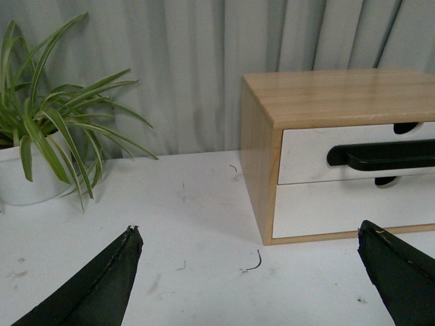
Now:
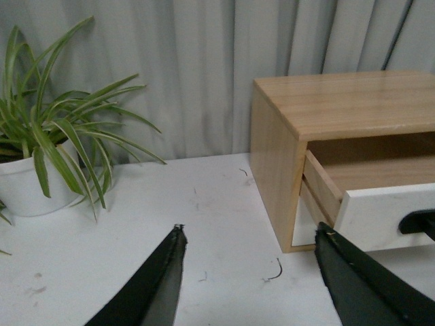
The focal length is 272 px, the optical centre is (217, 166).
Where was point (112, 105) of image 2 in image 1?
[104, 99]
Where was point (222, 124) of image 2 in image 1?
[214, 121]
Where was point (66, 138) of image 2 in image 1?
[56, 129]
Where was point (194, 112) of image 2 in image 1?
[185, 108]
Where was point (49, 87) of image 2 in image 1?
[44, 81]
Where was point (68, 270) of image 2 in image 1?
[51, 256]
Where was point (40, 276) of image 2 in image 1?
[23, 260]
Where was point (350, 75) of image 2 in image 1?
[339, 72]
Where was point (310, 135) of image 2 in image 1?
[285, 123]
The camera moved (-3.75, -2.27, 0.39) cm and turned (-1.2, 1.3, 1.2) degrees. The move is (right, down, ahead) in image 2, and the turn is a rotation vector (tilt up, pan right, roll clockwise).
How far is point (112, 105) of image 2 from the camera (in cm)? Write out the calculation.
Same point in image 1: (104, 99)
Lens distortion: small
With the camera's turn undone = (104, 99) rotated by (1.2, -1.3, -1.2) degrees = (95, 95)
Disparity in x = 95 - 112 = -17 px
Pixels from centre = 95 - 217 = -122 px
Depth = (focal length * move right - pixels from centre * move ahead) / disparity = (272 * (-3.75) - (-122) * 0.39) / (-17) = (-1020 - (-47.58)) / (-17) = -972.42 / (-17) = 57.2 cm
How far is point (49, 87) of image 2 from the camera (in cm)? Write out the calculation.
Same point in image 1: (44, 81)
Lens distortion: small
With the camera's turn undone = (44, 81) rotated by (1.2, -1.3, -1.2) degrees = (32, 77)
Disparity in x = 32 - 49 = -17 px
Pixels from centre = 32 - 217 = -185 px
Depth = (focal length * move right - pixels from centre * move ahead) / disparity = (272 * (-3.75) - (-185) * 0.39) / (-17) = (-1020 - (-72.15)) / (-17) = -947.85 / (-17) = 55.8 cm
